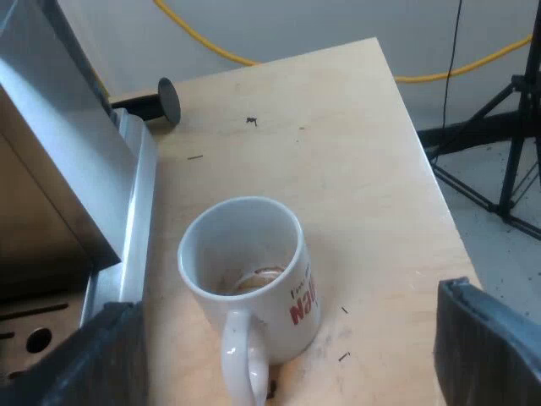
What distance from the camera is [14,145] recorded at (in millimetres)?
312

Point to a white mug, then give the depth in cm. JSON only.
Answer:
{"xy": [254, 271], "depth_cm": 40.8}

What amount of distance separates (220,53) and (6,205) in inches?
31.68

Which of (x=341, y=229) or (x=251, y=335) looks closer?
(x=251, y=335)

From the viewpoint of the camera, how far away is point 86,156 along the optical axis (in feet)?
1.23

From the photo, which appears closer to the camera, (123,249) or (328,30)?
(123,249)

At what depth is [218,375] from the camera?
376 mm

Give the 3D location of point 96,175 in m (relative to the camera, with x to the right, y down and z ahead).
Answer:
(-0.134, -0.027, 0.383)

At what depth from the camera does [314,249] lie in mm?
433

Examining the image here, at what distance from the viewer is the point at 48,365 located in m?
0.08

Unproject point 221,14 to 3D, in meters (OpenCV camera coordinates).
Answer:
(-0.111, -0.389, 1.023)

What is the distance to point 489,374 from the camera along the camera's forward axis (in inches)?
3.47

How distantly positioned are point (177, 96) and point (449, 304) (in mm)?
527

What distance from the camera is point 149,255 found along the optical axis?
462 millimetres

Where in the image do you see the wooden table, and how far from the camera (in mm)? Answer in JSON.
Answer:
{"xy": [355, 169], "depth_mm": 484}

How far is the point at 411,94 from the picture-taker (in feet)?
4.18

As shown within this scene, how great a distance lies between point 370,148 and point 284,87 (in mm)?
144

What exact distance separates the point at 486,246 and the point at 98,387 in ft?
4.33

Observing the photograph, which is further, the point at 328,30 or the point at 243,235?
the point at 328,30
